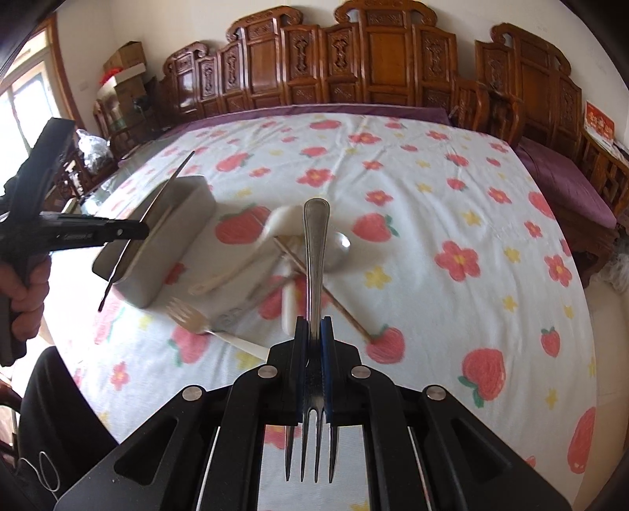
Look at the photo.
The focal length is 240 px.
[request] Give me the range from the camera to the spot at column 418, row 102.
[reply] approximately 36.0 inches
[request] Give me the depth of the spot at column 396, row 400.
[reply] approximately 2.6 inches
[request] the camera and the spot at column 201, row 394 less than 1 inch apart?
[reply] no
[request] Find the depth of the spot at column 220, row 186.
[reply] approximately 15.6 inches
